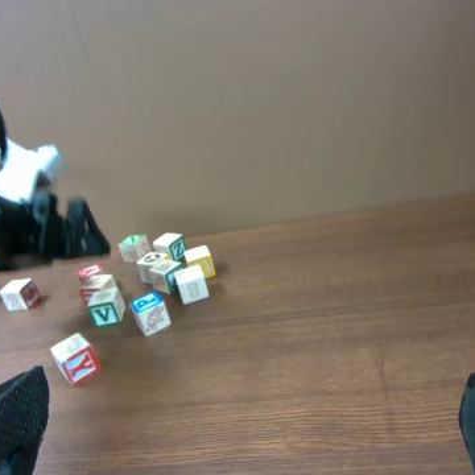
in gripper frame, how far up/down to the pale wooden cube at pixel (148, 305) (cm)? The gripper should go 17.3cm down.
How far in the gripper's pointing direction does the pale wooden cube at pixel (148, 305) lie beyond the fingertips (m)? About 0.294m, forward only.
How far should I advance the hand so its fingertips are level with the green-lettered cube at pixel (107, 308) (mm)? 313mm more.
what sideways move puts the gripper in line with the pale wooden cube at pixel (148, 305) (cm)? My estimate is 11.0cm to the left.
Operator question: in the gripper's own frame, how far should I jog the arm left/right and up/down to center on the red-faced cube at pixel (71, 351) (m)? The gripper should go 0.165m to the left and 0.182m down.
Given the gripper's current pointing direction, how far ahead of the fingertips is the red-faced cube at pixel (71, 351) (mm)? 232mm along the approach axis.
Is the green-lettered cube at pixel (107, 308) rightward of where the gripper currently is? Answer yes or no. No
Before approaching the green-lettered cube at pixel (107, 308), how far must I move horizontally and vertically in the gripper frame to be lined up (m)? Move 0.160m to the left and 0.189m down.
